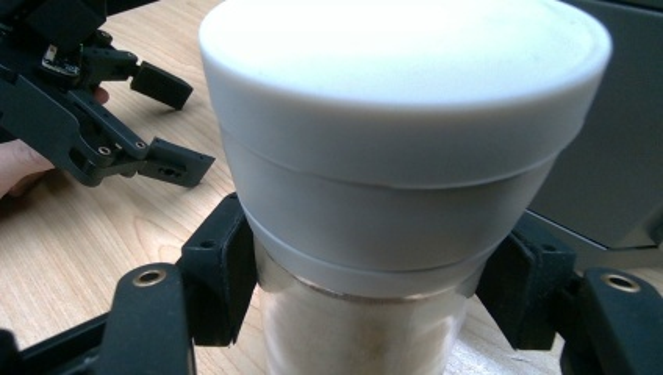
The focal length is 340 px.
Depth estimate for pixel x=215, y=144, please. [cm] No need to be exact.
=> 21
Distance from camera: which is greater, pixel x=21, y=241 or pixel x=149, y=32?
=> pixel x=149, y=32
Is pixel x=96, y=121 or is pixel x=540, y=319 the farther one from the camera?
=> pixel x=96, y=121
distance from pixel x=96, y=121 to pixel x=219, y=357? [cm] No need to be exact.
=> 11
Is pixel x=163, y=21 more in the foreground than pixel x=219, y=357?
=> no
How distant is pixel x=149, y=32 from pixel x=215, y=144? [cm] No need to be exact.
=> 21
